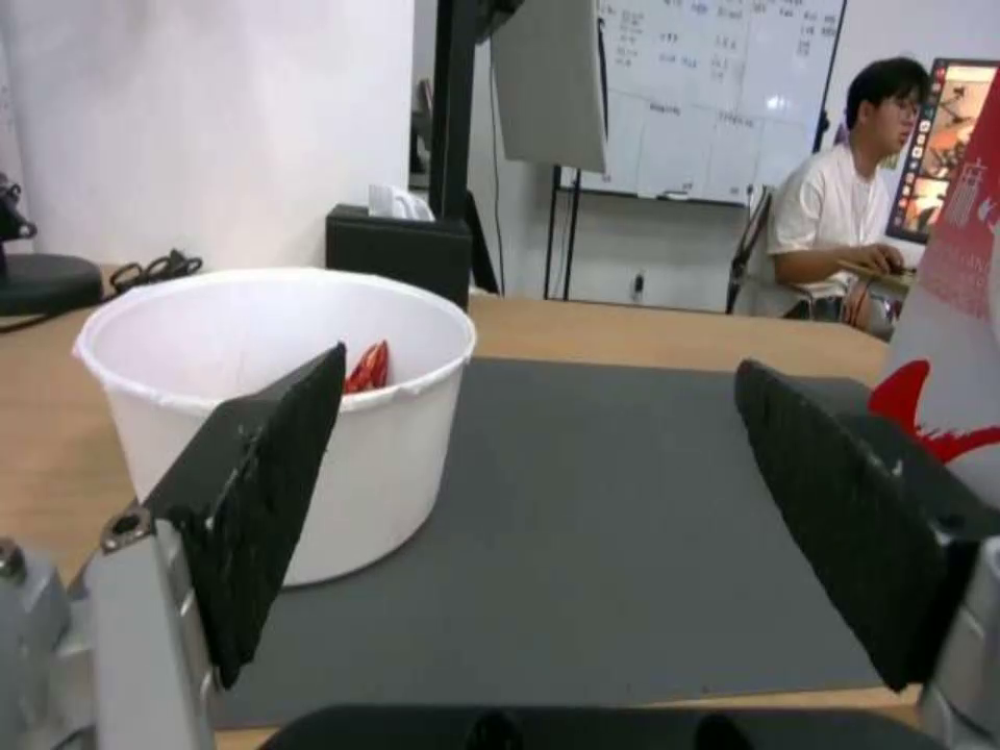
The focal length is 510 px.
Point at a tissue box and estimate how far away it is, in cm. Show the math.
Pixel: (422, 253)
Opposite edges: (326, 244), (469, 266)
Apparent size = sqrt((469 - 326)^2 + (266 - 244)^2) = 145 px
Physical size: about 19.8 cm
Depth = focal length * physical size / apparent size = 510 * 19.8 / 145 = 69.6 cm
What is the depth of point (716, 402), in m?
0.590
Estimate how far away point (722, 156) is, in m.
2.998
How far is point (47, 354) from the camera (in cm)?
49.0
